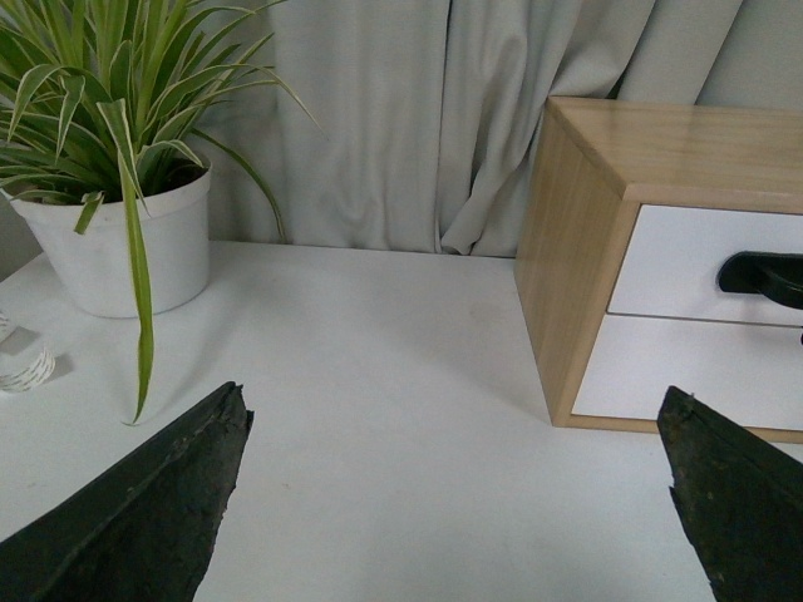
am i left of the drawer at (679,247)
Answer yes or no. yes
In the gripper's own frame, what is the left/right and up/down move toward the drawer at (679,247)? 163 mm to the right; 55 mm down
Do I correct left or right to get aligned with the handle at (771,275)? right
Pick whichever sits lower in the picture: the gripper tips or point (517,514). point (517,514)
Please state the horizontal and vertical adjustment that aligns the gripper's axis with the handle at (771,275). 213 mm to the right; 66 mm down
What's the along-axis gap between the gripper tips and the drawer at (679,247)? ~208 mm
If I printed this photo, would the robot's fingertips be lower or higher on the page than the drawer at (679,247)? lower
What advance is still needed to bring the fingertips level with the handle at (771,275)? ~190 mm
